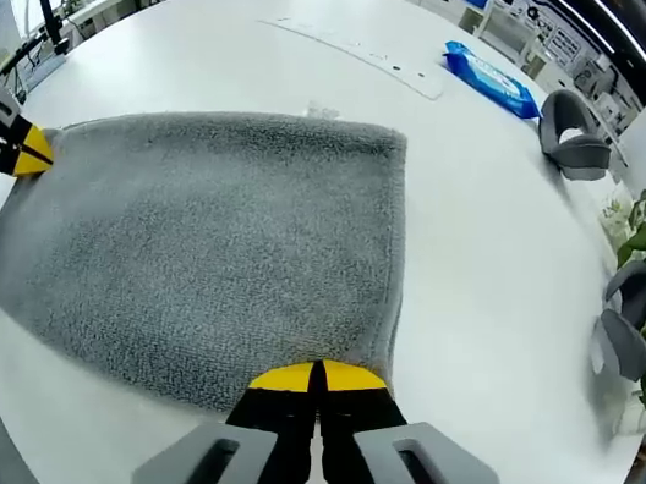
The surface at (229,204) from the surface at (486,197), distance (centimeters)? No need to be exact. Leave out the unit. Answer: 20
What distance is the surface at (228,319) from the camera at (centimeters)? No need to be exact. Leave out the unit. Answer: 12
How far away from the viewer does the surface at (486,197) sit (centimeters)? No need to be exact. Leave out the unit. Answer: 19
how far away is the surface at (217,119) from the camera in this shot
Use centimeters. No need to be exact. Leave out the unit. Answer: 16
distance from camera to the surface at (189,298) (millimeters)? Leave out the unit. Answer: 119
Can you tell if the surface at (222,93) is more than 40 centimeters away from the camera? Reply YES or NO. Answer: NO
